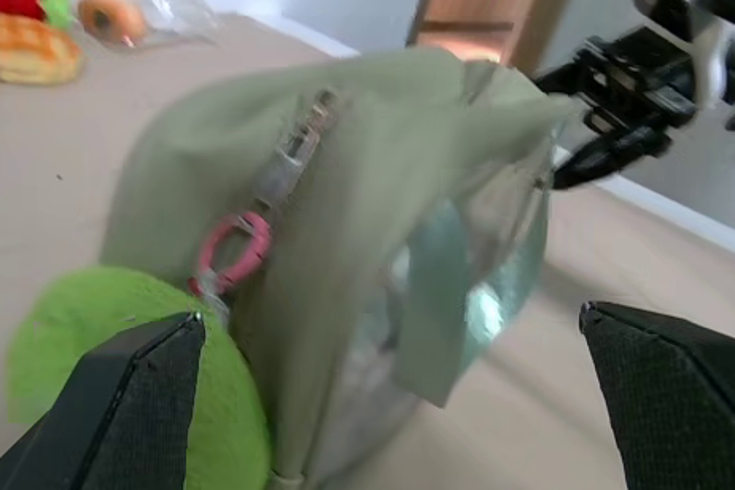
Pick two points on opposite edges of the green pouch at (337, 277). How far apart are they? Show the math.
Physical size ≈ 13.3 cm
Opposite edges: (162, 114), (453, 385)
Apparent size = √((453 - 162)² + (385 - 114)²) = 398 px
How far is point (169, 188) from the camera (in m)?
0.177
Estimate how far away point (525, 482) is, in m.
0.300
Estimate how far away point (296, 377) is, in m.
0.163
